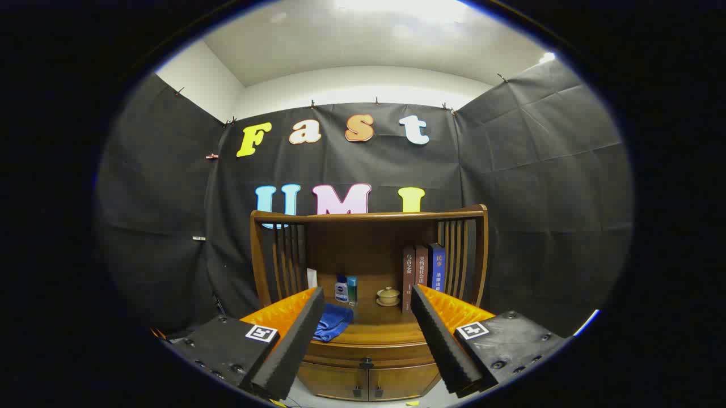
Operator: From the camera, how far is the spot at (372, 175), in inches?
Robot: 42.2 in
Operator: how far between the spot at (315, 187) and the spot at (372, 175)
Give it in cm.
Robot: 34.9 cm
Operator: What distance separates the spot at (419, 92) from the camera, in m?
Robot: 1.232 m
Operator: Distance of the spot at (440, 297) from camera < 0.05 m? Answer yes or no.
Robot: no
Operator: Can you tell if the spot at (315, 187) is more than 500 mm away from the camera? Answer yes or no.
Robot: yes
